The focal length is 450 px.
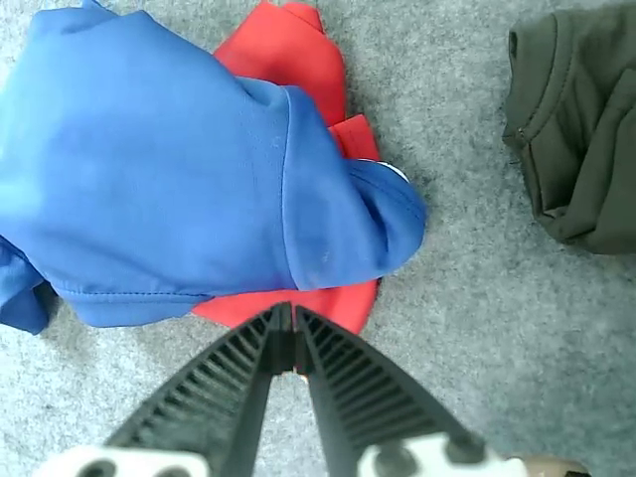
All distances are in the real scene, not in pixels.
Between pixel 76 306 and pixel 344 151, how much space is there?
0.172m

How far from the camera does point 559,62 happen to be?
8.31 inches

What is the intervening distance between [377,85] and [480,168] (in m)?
0.076

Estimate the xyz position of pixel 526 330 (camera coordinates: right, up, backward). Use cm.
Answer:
(11.3, -4.9, -24.3)

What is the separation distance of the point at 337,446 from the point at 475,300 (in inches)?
7.31

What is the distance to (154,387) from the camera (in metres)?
0.302

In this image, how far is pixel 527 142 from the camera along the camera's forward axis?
0.228m

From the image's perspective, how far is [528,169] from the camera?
0.764 ft

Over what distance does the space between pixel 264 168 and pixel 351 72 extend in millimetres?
105

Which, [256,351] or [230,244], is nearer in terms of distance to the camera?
[256,351]

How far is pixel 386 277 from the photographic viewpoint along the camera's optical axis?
0.859 feet

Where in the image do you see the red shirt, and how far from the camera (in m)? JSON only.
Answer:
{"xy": [298, 60], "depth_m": 0.237}

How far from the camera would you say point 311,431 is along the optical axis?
273 millimetres

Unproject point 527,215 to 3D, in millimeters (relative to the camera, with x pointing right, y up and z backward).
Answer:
(114, 13, -243)

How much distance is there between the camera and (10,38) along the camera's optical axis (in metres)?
0.334

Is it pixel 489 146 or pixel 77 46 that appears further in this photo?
pixel 489 146

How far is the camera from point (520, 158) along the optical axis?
0.782 ft

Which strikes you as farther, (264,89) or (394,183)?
(394,183)

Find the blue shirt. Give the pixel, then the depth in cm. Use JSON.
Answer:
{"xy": [149, 168], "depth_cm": 20.6}
